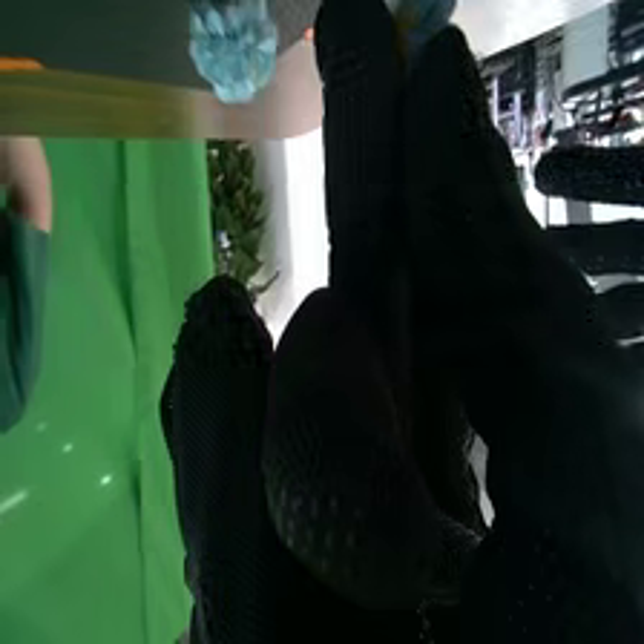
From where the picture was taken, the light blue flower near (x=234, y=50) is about 16.7 cm away.
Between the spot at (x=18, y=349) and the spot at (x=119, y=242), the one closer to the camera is the spot at (x=18, y=349).
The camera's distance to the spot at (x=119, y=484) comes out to 91.9 cm.
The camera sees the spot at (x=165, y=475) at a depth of 97.6 cm.
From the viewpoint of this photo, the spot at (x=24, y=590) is 77.4 cm away.
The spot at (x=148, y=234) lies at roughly 95.1 cm from the camera.
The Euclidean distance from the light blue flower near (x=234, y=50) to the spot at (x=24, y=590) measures 101.0 cm.
